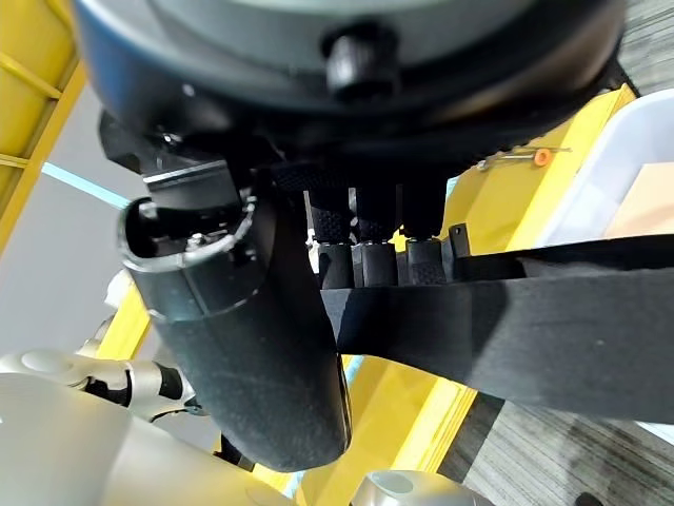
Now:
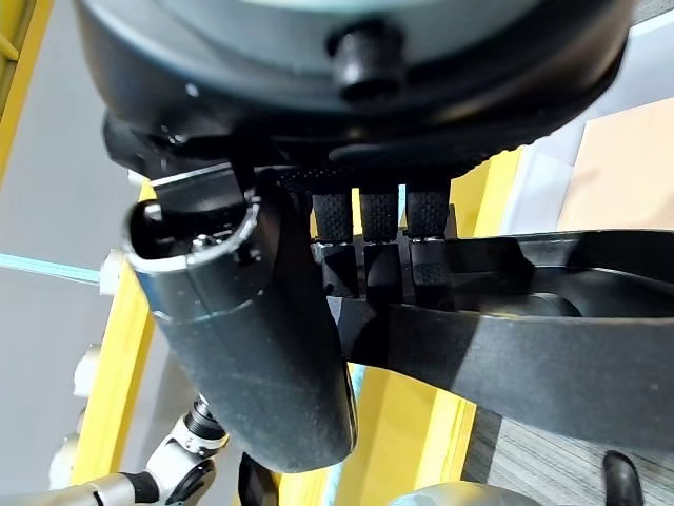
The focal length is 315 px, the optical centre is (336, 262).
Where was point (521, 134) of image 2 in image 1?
on the gripper
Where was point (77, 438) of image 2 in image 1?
[97, 342]
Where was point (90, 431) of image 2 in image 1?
[110, 339]
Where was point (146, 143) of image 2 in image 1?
on the gripper
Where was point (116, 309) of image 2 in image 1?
hidden
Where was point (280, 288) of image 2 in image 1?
on the gripper
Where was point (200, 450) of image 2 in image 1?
hidden
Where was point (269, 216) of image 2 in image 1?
on the gripper
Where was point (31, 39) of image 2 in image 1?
out of view
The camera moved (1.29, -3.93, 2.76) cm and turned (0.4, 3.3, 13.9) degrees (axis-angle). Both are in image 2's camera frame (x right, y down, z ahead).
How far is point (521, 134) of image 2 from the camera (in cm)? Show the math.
Match in image 1: it moves with the camera, so can't triangulate
Depth: about 6.6 cm
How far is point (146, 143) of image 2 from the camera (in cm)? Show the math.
Match in image 1: it moves with the camera, so can't triangulate
Depth: about 5.9 cm
